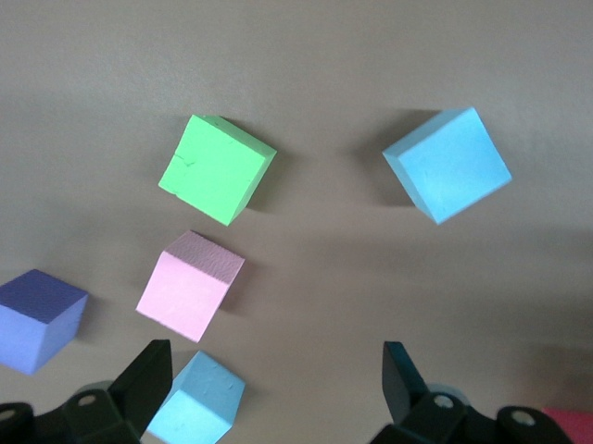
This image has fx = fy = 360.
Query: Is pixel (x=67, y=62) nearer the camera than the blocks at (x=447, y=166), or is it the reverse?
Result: blocks at (x=447, y=166)
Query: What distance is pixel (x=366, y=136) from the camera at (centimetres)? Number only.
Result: 30.7
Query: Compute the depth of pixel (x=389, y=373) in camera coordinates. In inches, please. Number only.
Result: 5.4
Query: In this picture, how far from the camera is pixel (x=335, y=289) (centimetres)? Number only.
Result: 34.8
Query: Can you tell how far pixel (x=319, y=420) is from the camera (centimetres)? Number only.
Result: 39.4
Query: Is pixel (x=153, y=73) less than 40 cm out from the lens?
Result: yes
